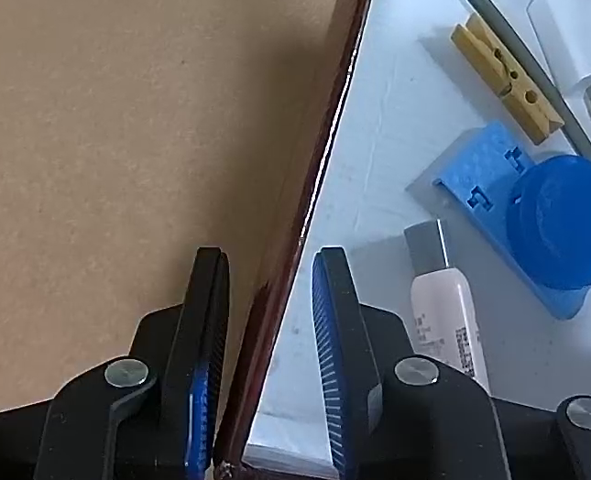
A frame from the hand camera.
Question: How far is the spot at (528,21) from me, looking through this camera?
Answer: ~22.8 cm

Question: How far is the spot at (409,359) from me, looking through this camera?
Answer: ~8.8 cm

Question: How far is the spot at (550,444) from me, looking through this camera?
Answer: ~7.3 cm

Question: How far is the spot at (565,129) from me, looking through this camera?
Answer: ~21.5 cm

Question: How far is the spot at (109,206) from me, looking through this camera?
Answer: ~19.2 cm

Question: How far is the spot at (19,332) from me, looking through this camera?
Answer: ~17.8 cm

